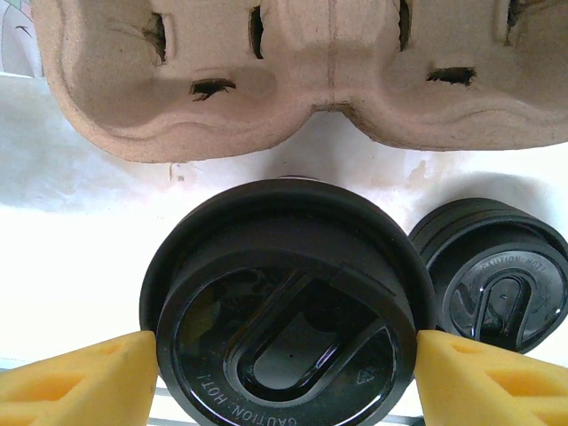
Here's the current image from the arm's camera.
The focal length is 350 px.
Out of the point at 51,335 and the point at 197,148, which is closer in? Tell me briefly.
Going with the point at 197,148.
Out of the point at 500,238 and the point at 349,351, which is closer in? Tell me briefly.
Going with the point at 349,351.
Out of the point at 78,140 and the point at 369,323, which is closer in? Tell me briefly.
Going with the point at 369,323.
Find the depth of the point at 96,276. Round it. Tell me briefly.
Its depth is about 24 centimetres.
